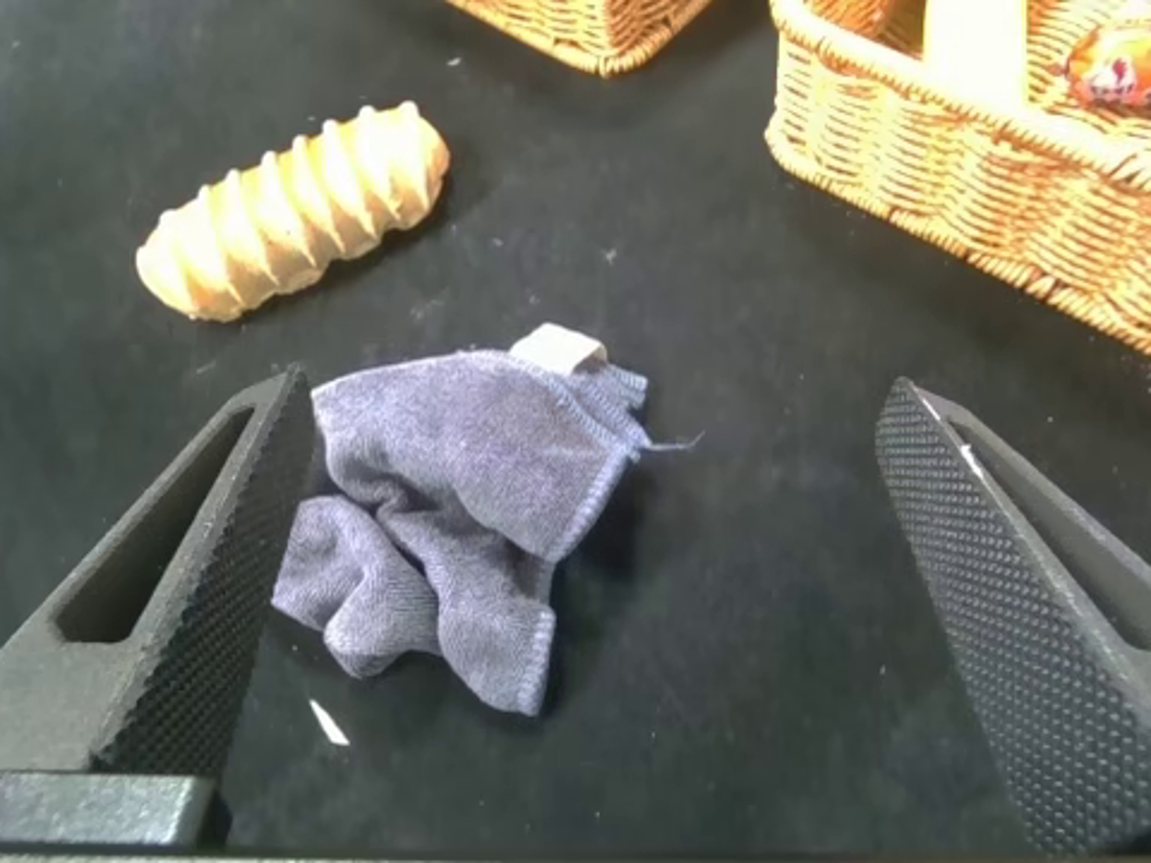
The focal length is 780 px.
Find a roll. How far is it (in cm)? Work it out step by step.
Position in the image: (291, 209)
Edge pixels: (152, 291), (442, 137)
Apparent size = sqrt((442 - 152)**2 + (291 - 137)**2) = 328 px
Real size ~ 14.4 cm
Depth = focal length * real size / apparent size = 780 * 14.4 / 328 = 34.2 cm
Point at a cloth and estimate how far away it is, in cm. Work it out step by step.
Position in the image: (447, 516)
Edge pixels: (354, 674), (557, 326)
Apparent size = sqrt((557 - 354)**2 + (674 - 326)**2) = 403 px
Real size ~ 13.7 cm
Depth = focal length * real size / apparent size = 780 * 13.7 / 403 = 26.5 cm
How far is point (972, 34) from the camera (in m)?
0.273
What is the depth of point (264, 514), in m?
0.105
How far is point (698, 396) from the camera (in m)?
0.283
